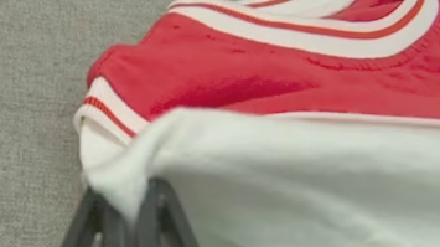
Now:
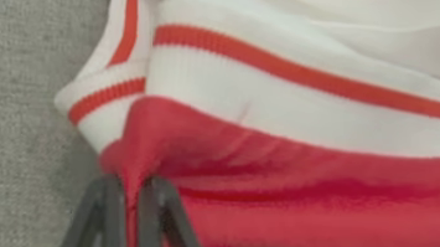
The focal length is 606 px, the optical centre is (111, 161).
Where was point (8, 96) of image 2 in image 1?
[25, 105]
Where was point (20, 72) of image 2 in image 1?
[35, 89]
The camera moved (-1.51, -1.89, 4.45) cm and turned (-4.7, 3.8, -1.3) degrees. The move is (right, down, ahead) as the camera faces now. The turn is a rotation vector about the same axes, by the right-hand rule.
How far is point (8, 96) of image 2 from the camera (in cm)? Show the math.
In image 1: (25, 105)
Lens distortion: small
Without the rotation = (25, 105) rotated by (4.7, -3.8, 1.3) degrees = (-16, 51)
Parallax in y = 51 − 96 = -45 px
Pixels from centre = 51 − 161 = -110 px
Depth = (focal length × move down − pixels from centre × move ahead) ÷ parallax = (606 × (-1.89) − (-110) × 4.45) ÷ (-45) = (-1145.34 − (-489.5)) ÷ (-45) = -655.84 ÷ (-45) = 14.6 cm
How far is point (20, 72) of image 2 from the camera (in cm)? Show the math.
In image 1: (35, 89)
Lens distortion: small
Without the rotation = (35, 89) rotated by (4.7, -3.8, 1.3) degrees = (-5, 35)
Parallax in y = 35 − 72 = -37 px
Pixels from centre = 35 − 161 = -126 px
Depth = (focal length × move down − pixels from centre × move ahead) ÷ parallax = (606 × (-1.89) − (-126) × 4.45) ÷ (-37) = (-1145.34 − (-560.7)) ÷ (-37) = -584.64 ÷ (-37) = 15.8 cm
